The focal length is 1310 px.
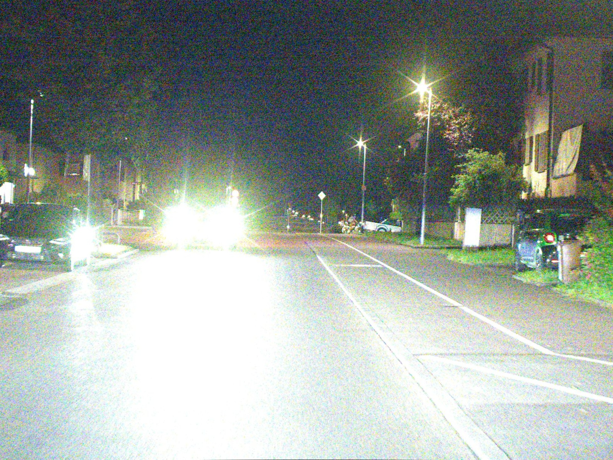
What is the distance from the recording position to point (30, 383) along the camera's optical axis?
35.8ft

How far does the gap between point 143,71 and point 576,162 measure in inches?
613

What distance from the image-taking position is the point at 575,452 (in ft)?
26.7

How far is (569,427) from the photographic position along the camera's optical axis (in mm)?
8906

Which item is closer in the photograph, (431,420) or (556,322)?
(431,420)

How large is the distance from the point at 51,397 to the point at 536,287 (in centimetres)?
1678

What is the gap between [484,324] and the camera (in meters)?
17.3

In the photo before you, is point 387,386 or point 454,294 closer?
point 387,386

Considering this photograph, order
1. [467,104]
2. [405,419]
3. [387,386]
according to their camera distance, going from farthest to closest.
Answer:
[467,104] → [387,386] → [405,419]

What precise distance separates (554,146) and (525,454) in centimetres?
4217

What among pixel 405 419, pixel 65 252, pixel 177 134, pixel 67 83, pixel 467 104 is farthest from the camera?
pixel 177 134

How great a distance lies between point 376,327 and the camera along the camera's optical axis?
16.7m

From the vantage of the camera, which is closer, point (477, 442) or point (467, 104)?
point (477, 442)

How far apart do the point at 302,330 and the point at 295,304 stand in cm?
433

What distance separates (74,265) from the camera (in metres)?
29.7

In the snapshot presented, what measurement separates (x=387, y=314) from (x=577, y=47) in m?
30.6

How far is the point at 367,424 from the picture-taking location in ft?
30.8

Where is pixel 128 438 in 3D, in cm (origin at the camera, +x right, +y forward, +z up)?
(-116, 853, -134)

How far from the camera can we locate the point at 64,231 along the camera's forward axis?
28140 mm

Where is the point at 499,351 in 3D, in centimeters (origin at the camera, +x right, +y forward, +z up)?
(202, 1380, -127)

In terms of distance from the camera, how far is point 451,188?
59.0 meters

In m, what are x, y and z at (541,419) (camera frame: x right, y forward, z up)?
(1.67, 9.31, -1.34)

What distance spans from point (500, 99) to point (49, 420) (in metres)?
44.3
